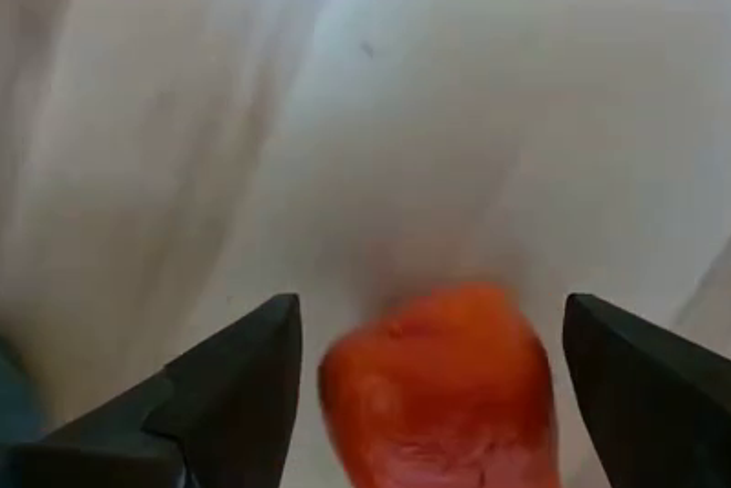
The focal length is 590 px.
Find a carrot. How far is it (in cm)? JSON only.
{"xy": [435, 377], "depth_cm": 9.8}
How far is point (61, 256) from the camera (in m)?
0.124
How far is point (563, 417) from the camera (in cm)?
12.6
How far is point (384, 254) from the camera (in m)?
0.119
